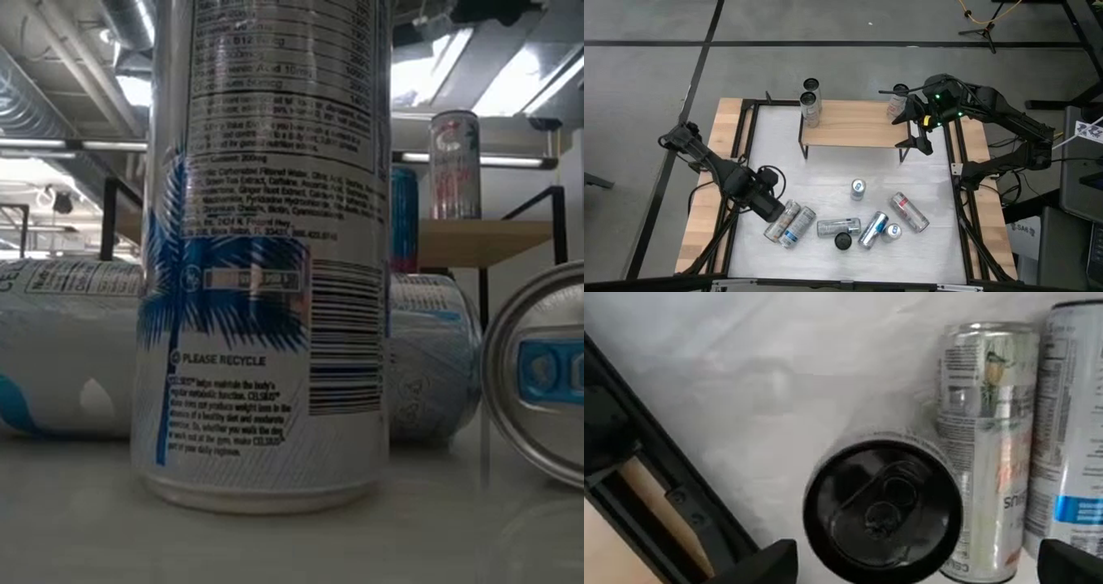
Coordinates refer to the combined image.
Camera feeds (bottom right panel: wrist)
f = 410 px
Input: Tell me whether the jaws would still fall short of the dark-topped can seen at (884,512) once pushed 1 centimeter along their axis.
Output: yes
